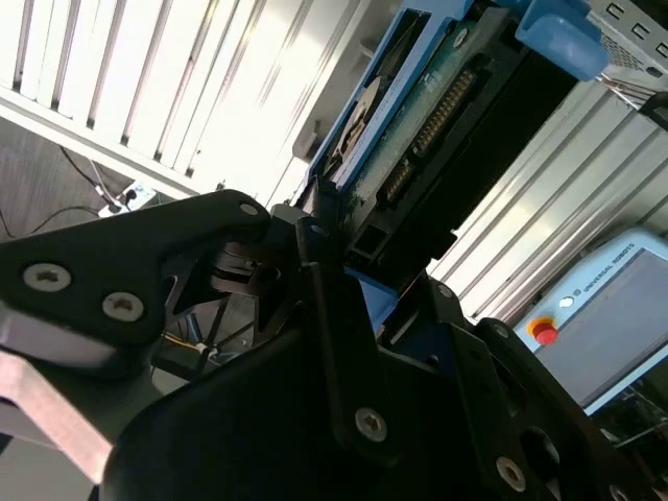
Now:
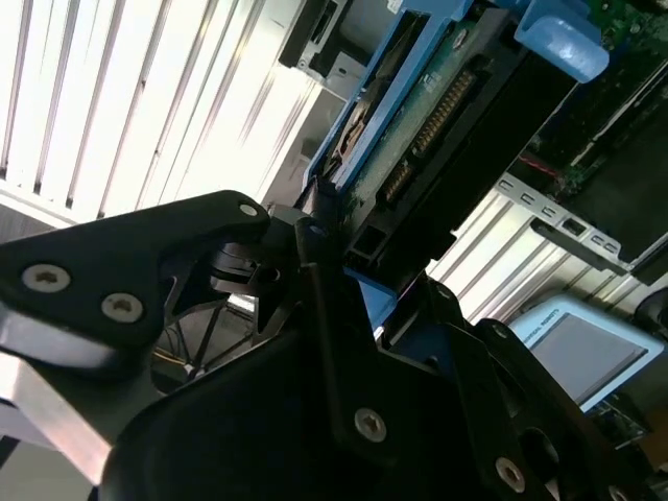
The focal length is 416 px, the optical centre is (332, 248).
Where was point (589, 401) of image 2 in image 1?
[654, 357]
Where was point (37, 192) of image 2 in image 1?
[54, 109]
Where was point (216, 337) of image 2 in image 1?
[227, 319]
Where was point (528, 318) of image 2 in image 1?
[597, 257]
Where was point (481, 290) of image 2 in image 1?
[544, 227]
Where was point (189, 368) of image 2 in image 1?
[202, 347]
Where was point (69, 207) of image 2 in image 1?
[90, 127]
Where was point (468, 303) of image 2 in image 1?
[528, 242]
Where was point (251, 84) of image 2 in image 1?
out of view
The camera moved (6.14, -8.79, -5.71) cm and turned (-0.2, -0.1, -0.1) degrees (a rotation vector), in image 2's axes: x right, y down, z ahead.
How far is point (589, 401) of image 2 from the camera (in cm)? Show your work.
In image 1: (654, 357)
Lens distortion: small
Corrected for the turn = (654, 357) rotated by (0.2, 0.1, 0.1) degrees = (655, 356)
Parallax in x = 655 − 589 = 66 px
Pixels from centre = 655 − 332 = 323 px
Depth = (focal length × move right − pixels from centre × move ahead) ÷ parallax = (416 × 6.14 − 323 × (-5.71)) ÷ 66 = (2554.24 − (-1844.33)) ÷ 66 = 4398.57 ÷ 66 = 66.6 cm
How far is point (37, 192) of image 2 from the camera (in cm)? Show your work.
In image 1: (54, 109)
Lens distortion: small
Corrected for the turn = (54, 109) rotated by (0.2, 0.1, 0.1) degrees = (55, 107)
Parallax in y = 107 − 192 = -85 px
Pixels from centre = 107 − 248 = -141 px
Depth = (focal length × move down − pixels from centre × move ahead) ÷ parallax = (416 × (-8.79) − (-141) × (-5.71)) ÷ (-85) = (-3656.64 − 805.11) ÷ (-85) = -4461.75 ÷ (-85) = 52.5 cm
